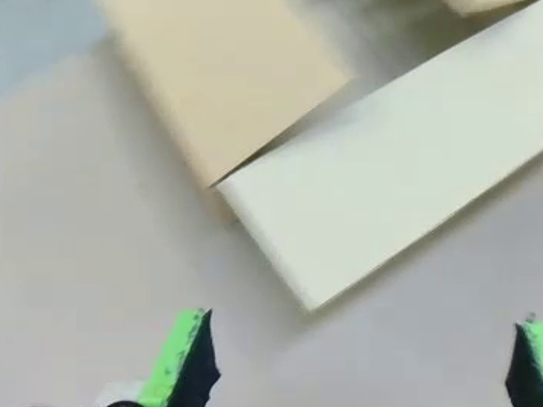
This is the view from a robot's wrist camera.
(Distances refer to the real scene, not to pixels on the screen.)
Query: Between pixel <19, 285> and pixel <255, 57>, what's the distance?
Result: about 30.1 cm
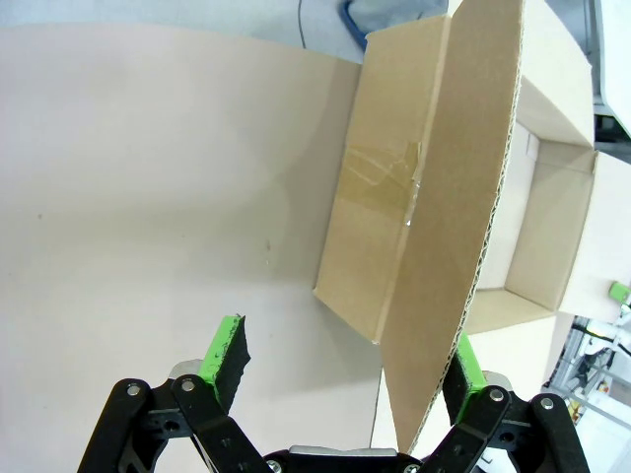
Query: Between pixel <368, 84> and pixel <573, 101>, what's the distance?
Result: about 26.0 cm
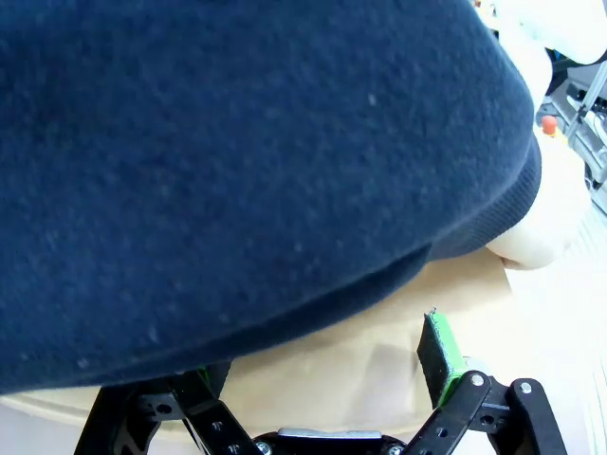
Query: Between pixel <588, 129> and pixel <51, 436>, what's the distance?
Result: about 117.3 cm
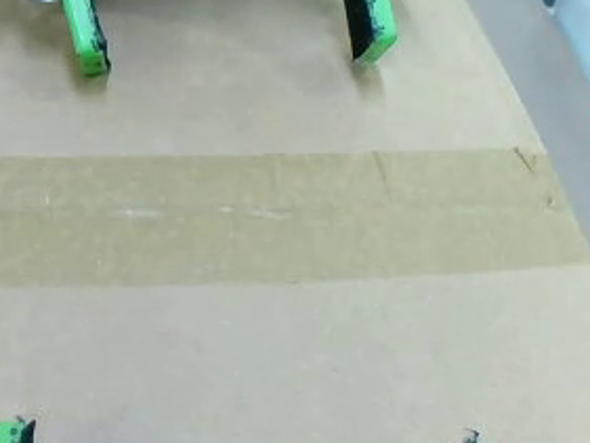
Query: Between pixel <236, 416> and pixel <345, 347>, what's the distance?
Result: about 3.2 cm
